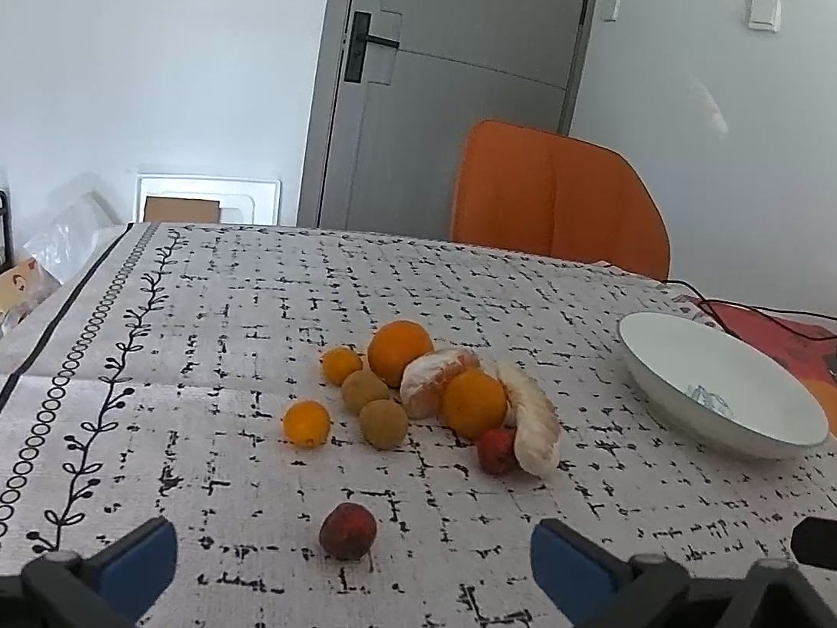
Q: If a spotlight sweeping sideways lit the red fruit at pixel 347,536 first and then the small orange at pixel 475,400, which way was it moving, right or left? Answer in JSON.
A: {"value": "right"}
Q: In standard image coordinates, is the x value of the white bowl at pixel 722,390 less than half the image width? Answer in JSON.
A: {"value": "no"}
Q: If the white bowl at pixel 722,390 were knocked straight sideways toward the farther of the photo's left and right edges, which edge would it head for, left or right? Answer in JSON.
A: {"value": "left"}
